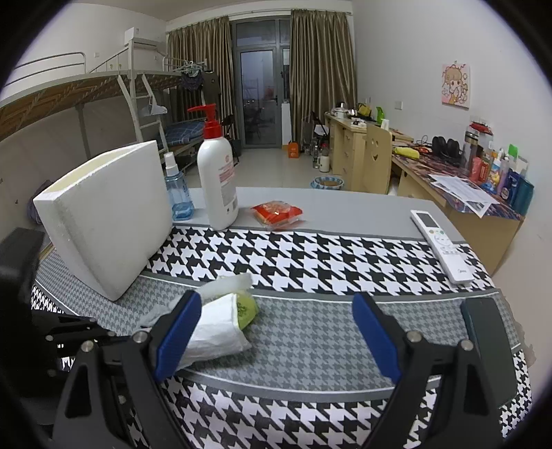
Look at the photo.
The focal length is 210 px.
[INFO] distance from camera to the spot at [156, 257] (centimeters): 28.7
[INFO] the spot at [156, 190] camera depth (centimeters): 27.1
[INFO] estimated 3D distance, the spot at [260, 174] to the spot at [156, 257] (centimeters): 243.3
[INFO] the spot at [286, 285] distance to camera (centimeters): 24.4
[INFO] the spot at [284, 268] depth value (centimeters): 26.6
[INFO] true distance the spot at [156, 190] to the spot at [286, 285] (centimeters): 22.8
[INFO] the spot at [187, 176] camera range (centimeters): 267.5
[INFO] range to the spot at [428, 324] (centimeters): 18.0
